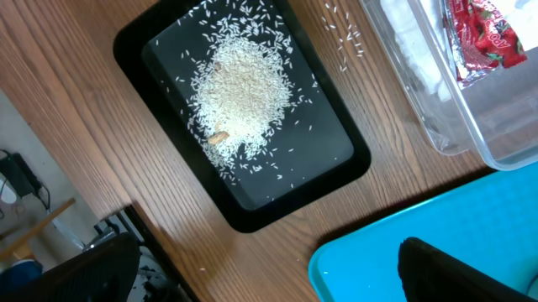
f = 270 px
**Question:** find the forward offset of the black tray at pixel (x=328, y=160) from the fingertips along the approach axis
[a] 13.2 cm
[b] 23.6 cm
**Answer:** [b] 23.6 cm

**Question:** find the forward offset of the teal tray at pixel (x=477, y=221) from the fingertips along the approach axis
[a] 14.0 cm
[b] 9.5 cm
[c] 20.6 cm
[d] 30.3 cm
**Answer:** [c] 20.6 cm

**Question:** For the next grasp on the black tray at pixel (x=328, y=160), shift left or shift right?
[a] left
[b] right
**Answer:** [b] right

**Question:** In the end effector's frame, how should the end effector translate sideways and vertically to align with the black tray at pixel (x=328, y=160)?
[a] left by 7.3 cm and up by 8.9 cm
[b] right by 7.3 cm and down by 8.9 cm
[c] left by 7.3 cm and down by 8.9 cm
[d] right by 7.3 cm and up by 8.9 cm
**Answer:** [b] right by 7.3 cm and down by 8.9 cm

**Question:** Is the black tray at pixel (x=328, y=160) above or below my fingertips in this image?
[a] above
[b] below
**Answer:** [a] above

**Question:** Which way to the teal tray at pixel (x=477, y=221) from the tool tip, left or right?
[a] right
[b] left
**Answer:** [a] right

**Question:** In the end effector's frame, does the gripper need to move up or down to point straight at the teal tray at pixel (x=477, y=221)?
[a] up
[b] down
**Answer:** [b] down

